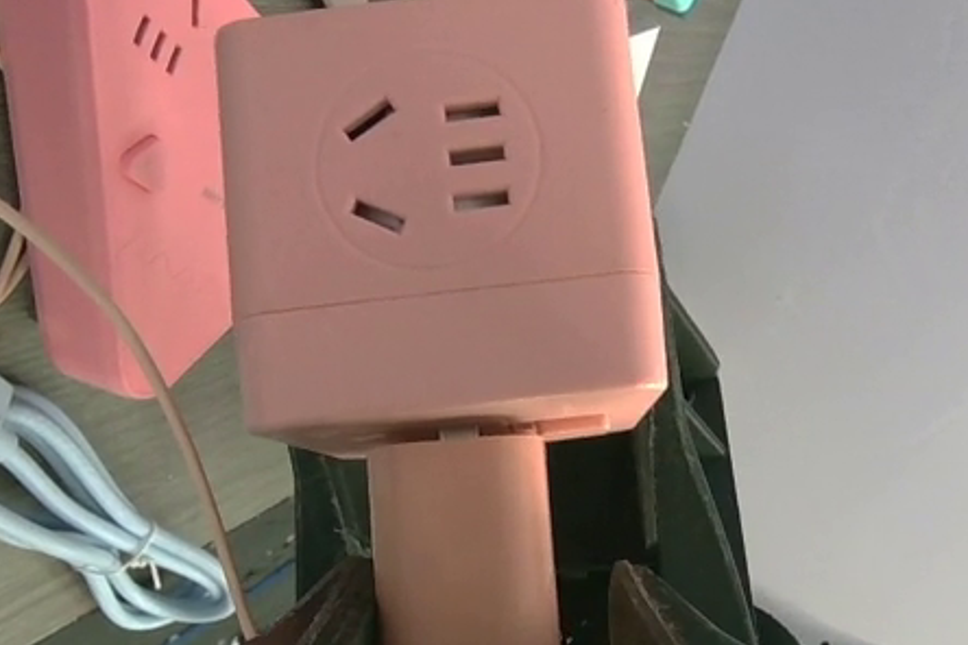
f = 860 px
Query: 60 mm forward along the gripper axis — would that still leave it short of the socket seen at (110, 7)?
Result: yes
Query: Is the socket seen at (110, 7) sitting left or right of the fingertips?
Result: Left!
